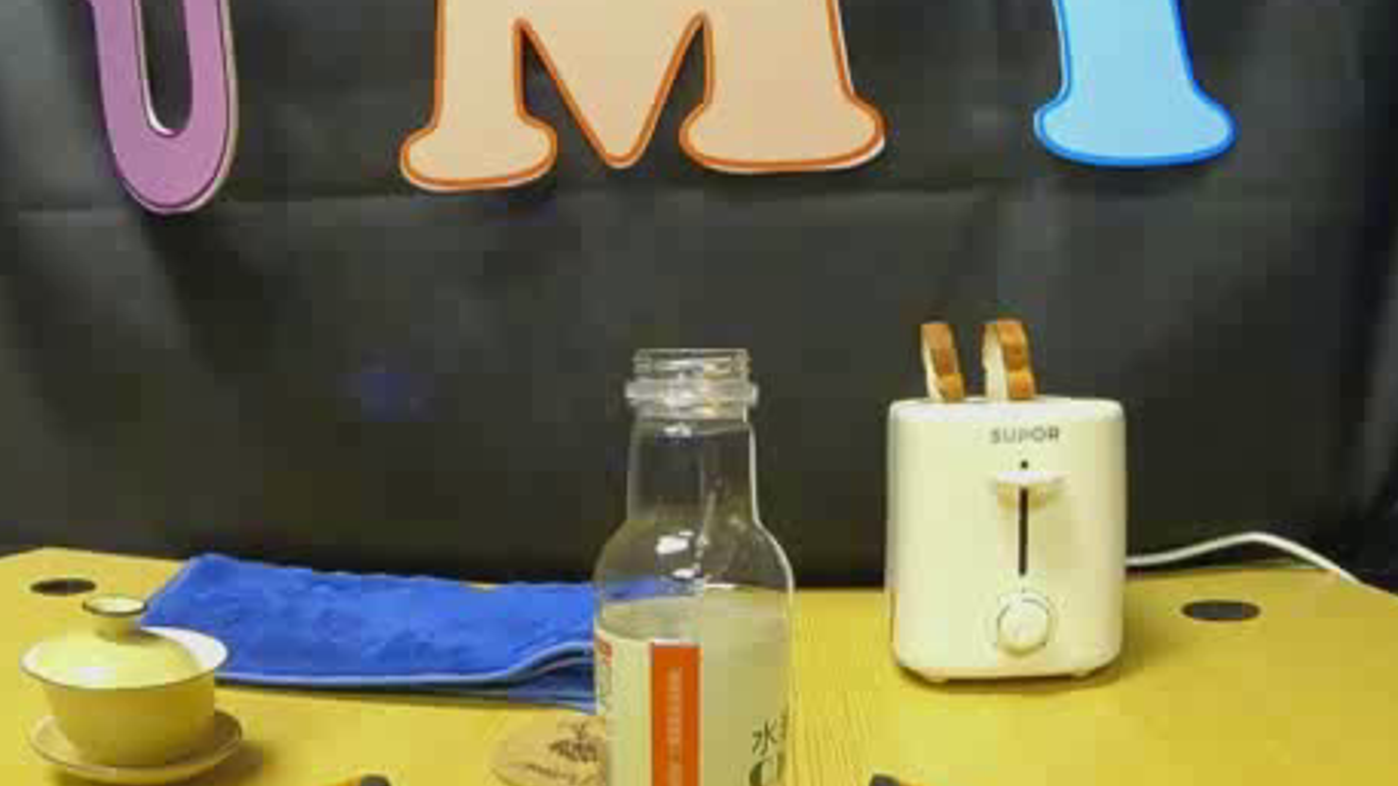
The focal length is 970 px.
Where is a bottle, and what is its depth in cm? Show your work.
Pixel: (692, 637)
Edge pixels: (594, 630), (790, 630)
Apparent size = 790 - 594 = 196 px
True size ≈ 5.9 cm
Depth = focal length · true size / apparent size = 970 · 5.9 / 196 = 29.2 cm
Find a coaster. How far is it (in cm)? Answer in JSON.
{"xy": [549, 756], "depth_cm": 41.2}
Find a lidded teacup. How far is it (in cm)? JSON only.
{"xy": [126, 692], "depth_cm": 32.7}
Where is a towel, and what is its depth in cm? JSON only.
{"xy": [365, 622], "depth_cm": 54.4}
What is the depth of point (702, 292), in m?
0.736
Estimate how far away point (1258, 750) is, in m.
0.352
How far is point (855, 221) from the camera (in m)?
0.715
